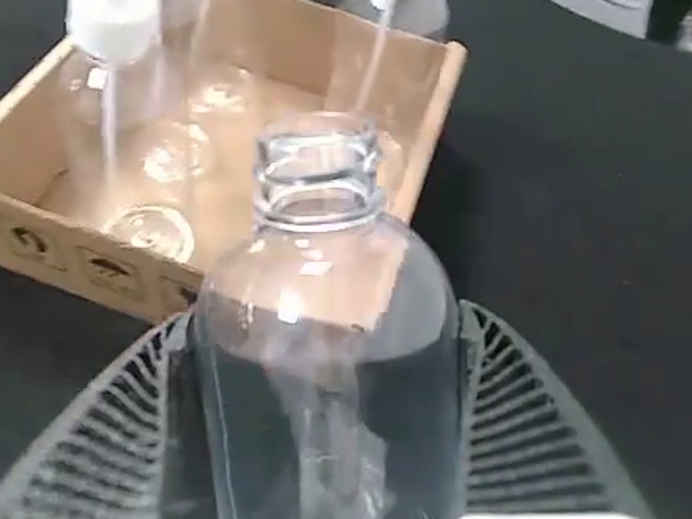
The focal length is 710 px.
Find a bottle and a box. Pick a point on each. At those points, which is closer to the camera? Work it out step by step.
Bottle: at (323, 325), depth: about 10.6 cm
Box: at (3, 179), depth: about 26.5 cm
Comparison: 10.6 < 26.5
Answer: bottle
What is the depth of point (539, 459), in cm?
9.2
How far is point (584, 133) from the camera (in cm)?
34.5
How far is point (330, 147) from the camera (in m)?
0.11
